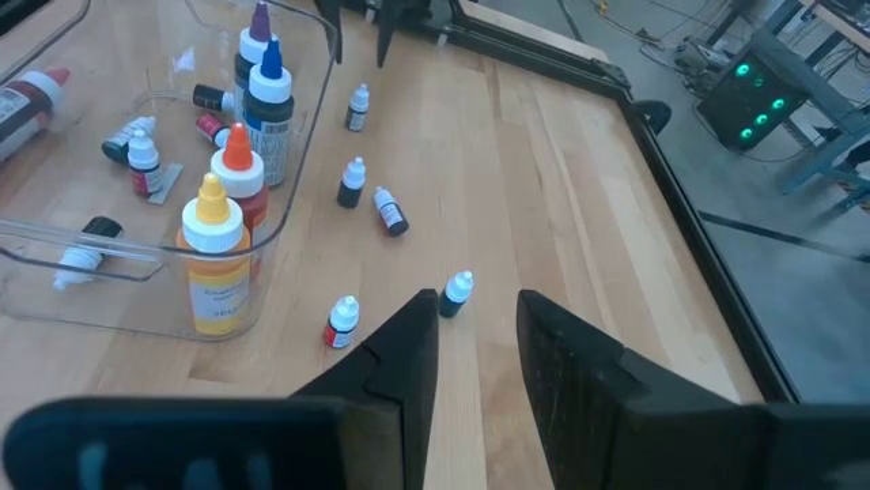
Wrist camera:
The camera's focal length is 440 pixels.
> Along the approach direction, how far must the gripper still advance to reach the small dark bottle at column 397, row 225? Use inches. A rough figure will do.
10 inches.
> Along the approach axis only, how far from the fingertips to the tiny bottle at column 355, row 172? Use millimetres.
257 millimetres.
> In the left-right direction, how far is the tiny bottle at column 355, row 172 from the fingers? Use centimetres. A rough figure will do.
Left by 8 centimetres.
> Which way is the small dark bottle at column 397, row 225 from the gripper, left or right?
Left.
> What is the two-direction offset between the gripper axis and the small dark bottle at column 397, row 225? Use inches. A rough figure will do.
Left by 2 inches, down by 2 inches.
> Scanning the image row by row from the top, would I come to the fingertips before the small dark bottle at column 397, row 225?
No.
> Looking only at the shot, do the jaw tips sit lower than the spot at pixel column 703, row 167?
Yes.
